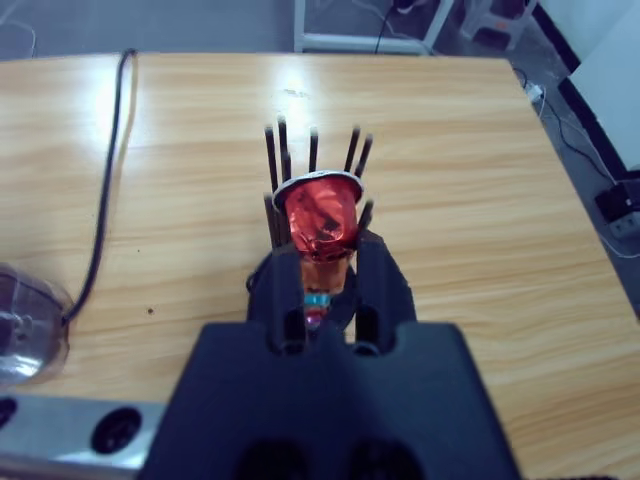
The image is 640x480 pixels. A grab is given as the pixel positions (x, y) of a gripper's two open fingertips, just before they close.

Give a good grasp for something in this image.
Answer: [[329, 157], [376, 166]]

